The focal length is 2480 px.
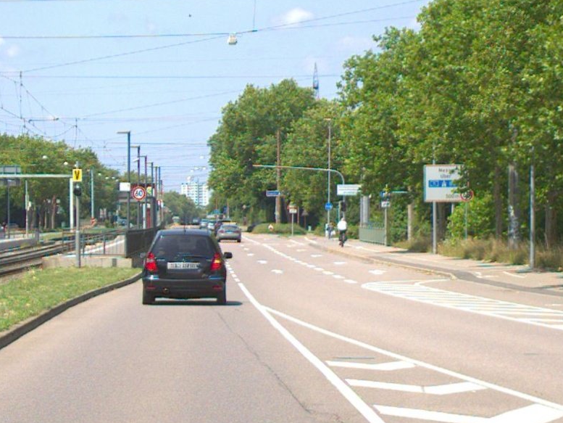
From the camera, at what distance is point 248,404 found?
21.9 meters

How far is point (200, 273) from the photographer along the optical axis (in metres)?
50.2

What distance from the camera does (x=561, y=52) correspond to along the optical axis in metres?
62.7

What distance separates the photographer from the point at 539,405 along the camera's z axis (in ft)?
73.7

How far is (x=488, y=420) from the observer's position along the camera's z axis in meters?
20.5

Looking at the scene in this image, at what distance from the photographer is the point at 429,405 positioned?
22169 mm
